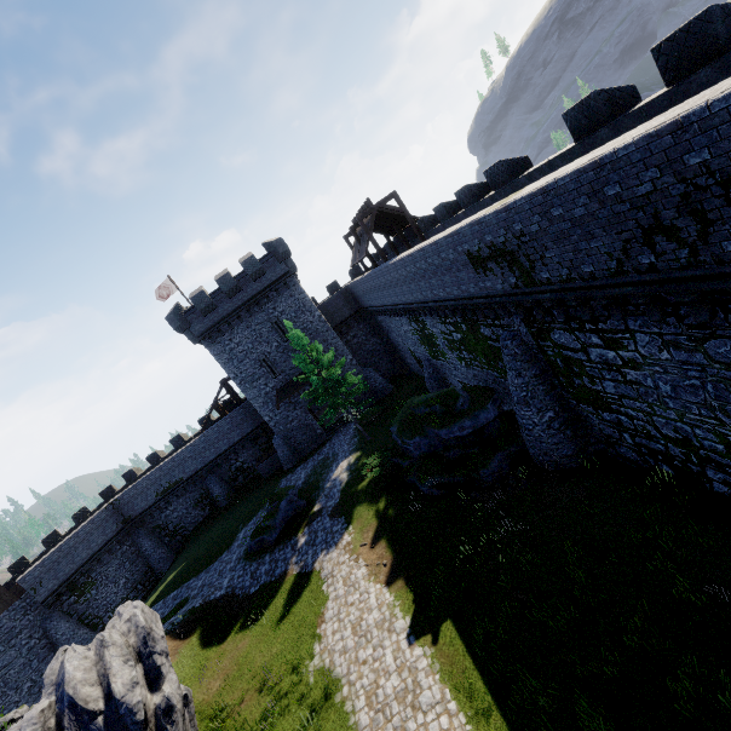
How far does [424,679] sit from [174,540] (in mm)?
34855

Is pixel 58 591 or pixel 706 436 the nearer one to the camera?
pixel 706 436

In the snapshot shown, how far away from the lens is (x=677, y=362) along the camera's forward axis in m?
9.16

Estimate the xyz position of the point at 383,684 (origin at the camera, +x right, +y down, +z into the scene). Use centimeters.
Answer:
(54, 1011, 1233)

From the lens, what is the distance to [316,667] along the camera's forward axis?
1438 cm

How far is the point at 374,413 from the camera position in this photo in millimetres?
32684

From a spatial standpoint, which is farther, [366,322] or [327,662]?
[366,322]

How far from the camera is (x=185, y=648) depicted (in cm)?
1881

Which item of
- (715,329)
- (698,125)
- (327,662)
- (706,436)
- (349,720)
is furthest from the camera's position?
(327,662)

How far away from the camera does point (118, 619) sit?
46.3 ft

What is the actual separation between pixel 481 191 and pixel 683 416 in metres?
13.1

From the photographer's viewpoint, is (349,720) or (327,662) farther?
(327,662)

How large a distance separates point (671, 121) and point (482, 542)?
45.6ft

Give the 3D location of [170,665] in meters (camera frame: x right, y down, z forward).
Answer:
(-6.82, 10.42, 13.42)

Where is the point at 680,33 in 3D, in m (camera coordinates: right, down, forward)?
(6.78, -7.16, 8.41)

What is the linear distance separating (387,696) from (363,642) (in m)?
2.35

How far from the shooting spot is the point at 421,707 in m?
11.1

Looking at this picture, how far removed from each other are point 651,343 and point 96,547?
143 ft

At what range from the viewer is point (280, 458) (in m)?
35.6

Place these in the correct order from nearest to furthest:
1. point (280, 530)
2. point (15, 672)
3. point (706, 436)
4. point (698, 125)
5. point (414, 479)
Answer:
1. point (698, 125)
2. point (706, 436)
3. point (414, 479)
4. point (280, 530)
5. point (15, 672)

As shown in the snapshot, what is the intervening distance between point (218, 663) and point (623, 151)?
21721mm

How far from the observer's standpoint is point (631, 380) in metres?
11.0

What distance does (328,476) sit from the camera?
93.2ft
